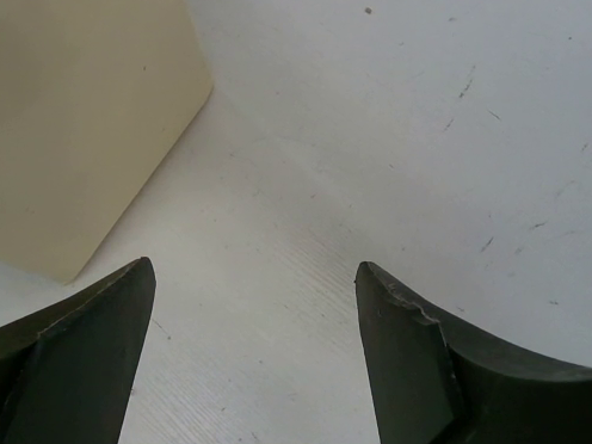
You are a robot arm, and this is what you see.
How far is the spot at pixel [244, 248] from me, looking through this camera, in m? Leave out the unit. 0.373
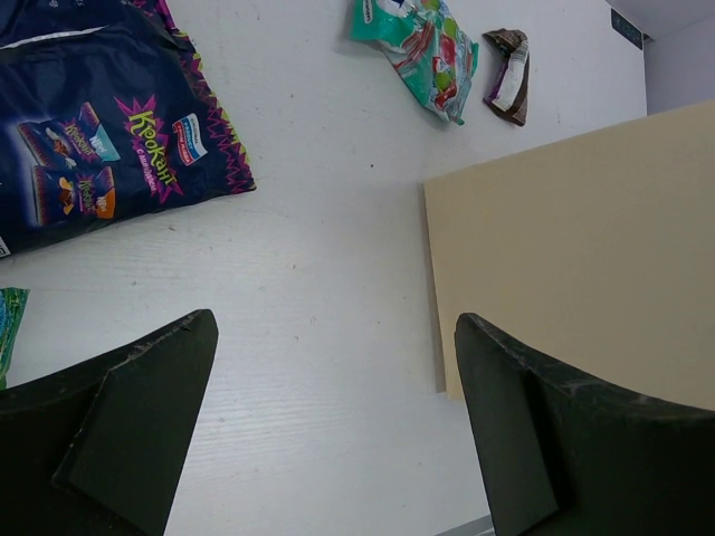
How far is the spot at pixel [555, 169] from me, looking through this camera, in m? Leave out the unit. 0.314
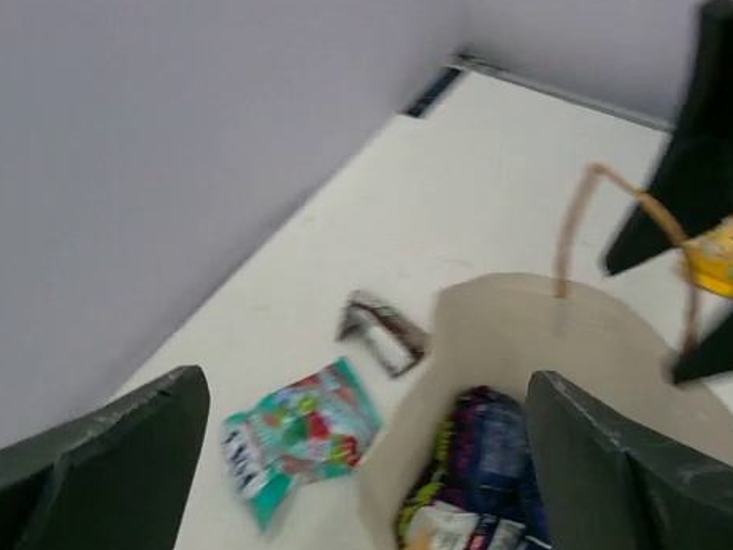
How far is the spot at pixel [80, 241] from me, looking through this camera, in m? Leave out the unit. 0.604
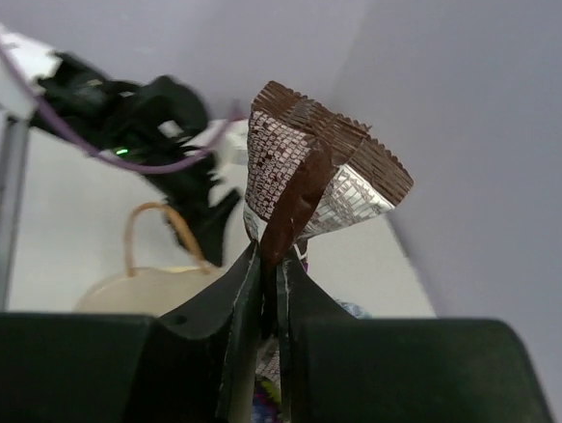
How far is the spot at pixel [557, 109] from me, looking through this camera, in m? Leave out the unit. 0.480
